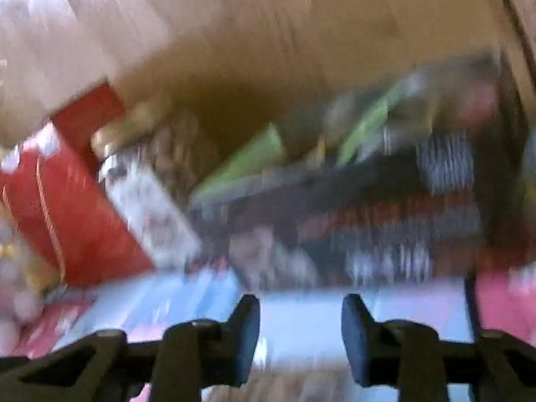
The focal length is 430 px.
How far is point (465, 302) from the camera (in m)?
0.193
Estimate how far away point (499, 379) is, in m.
0.066
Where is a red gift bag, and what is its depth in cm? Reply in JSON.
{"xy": [59, 208], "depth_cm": 41.9}
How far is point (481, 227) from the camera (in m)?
0.185
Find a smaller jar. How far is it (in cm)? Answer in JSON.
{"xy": [156, 153], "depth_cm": 34.8}
